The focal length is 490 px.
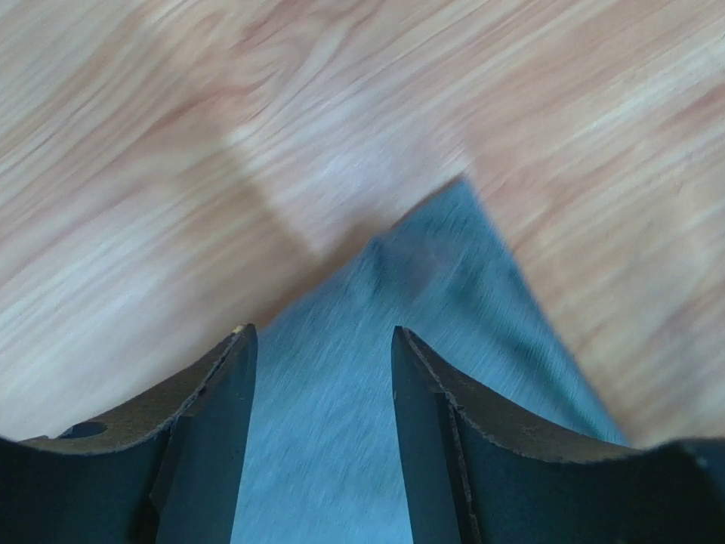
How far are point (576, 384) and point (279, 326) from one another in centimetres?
15.1

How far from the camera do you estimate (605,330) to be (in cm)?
24.3

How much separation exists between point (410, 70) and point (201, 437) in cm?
14.6

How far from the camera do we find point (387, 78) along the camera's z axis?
17.7cm

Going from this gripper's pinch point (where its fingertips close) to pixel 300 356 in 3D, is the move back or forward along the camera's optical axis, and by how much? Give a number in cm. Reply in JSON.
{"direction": "forward", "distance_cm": 5.3}

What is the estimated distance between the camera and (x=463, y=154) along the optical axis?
19.4 centimetres

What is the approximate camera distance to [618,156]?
21.4 cm

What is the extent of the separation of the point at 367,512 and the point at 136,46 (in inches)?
8.73

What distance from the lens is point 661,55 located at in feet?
0.672

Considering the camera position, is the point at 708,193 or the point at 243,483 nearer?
the point at 243,483

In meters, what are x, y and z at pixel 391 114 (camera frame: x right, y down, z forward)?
(0.010, -0.058, 0.181)

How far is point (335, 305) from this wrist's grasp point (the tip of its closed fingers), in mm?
51

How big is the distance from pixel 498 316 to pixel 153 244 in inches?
5.80

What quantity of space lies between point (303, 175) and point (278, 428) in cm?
10.9

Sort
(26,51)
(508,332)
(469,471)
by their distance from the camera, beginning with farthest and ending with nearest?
(508,332) > (26,51) > (469,471)

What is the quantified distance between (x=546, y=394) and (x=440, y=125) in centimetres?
14.1

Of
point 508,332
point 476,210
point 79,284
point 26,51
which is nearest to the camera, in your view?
point 26,51

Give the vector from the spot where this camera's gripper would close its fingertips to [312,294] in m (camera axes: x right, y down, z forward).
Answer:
(-0.008, -0.012, 0.046)

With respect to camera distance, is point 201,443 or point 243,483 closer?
point 201,443

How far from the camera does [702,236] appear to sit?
0.790 feet

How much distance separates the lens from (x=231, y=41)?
0.520 ft

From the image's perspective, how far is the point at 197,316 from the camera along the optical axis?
7.25 inches

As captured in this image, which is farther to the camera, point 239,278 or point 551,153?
point 551,153

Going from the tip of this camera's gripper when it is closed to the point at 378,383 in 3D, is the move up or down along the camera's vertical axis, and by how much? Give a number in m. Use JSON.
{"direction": "down", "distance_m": 0.029}

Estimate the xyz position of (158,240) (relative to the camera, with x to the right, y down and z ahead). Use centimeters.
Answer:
(-7.3, -1.1, 17.1)

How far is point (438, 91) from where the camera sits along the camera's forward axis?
0.183 m

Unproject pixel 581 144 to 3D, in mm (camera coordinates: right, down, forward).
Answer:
(89, -52, 207)
